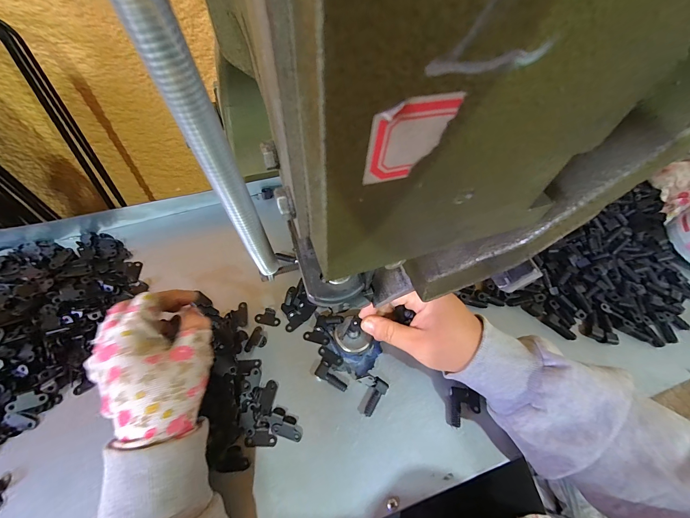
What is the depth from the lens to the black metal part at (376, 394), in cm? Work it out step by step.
Edges: (380, 378), (367, 417)
Physical span across the view: about 4.1 cm
Span in pixels = sqrt((380 - 367)^2 + (417 - 378)^2) = 41 px
Focal length: about 290 px
Depth = focal length * physical span / span in pixels = 290 * 4.1 / 41 = 29.0 cm
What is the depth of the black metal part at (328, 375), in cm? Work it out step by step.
Edges: (321, 346), (343, 391)
Physical span across the view: about 5.3 cm
Span in pixels = sqrt((343 - 321)^2 + (391 - 346)^2) = 50 px
Depth = focal length * physical span / span in pixels = 290 * 5.3 / 50 = 30.7 cm
